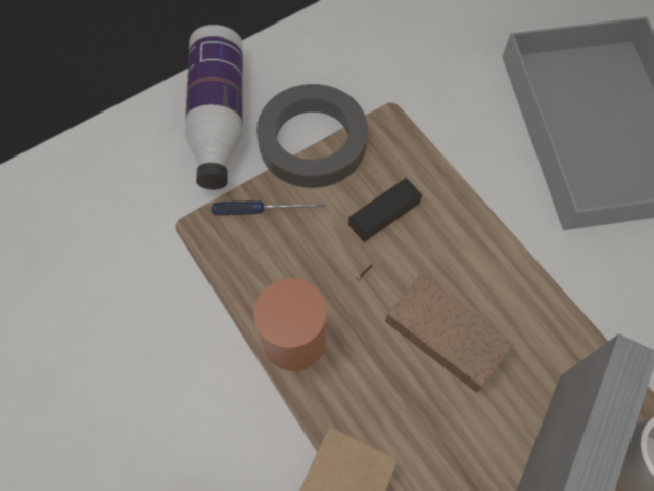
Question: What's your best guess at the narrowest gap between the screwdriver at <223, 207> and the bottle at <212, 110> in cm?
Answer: 1.2

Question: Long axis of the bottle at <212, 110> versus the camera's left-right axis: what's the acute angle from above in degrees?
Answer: 87

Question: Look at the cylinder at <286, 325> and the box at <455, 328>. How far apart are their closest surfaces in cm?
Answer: 5.6

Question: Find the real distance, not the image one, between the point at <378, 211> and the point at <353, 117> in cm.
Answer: 11.0

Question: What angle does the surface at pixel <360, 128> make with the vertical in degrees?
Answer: 90

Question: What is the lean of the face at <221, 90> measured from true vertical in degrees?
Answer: 67

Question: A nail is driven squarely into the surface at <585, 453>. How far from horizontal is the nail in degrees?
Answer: 90

